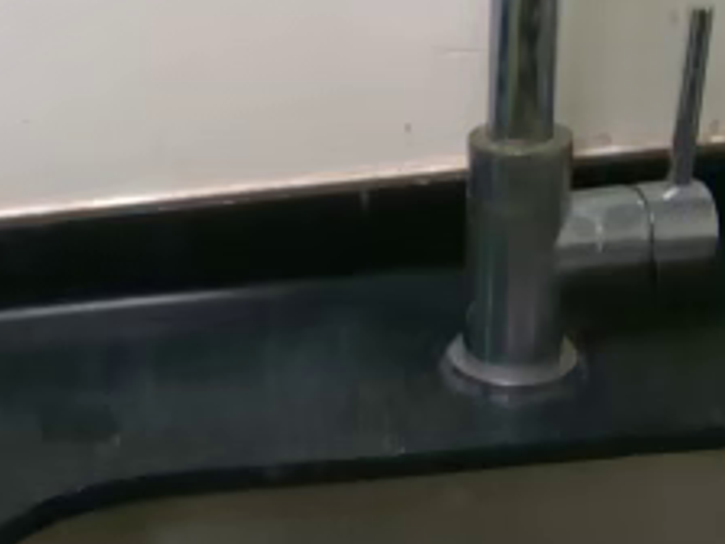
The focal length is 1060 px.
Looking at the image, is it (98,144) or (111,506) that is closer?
(111,506)

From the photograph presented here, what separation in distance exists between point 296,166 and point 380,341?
0.094 metres

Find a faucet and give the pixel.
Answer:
(529,63)

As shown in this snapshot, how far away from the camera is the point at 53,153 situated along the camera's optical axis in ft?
1.508

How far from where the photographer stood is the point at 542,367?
41.5 centimetres

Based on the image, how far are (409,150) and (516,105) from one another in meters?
0.111

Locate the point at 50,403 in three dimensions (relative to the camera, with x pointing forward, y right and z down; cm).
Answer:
(40.3, -12.3, 5.2)

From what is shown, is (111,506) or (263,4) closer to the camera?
(111,506)

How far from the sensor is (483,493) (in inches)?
15.04

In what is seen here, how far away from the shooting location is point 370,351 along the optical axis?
43.5 cm

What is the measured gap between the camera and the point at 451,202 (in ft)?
1.584

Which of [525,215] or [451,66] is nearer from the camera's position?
[525,215]

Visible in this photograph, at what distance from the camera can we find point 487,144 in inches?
15.25

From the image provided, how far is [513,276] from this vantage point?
1.314ft

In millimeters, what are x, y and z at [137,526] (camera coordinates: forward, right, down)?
(360, -78, 89)

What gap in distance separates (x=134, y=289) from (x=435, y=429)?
160 millimetres

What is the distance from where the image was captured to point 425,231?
486 mm
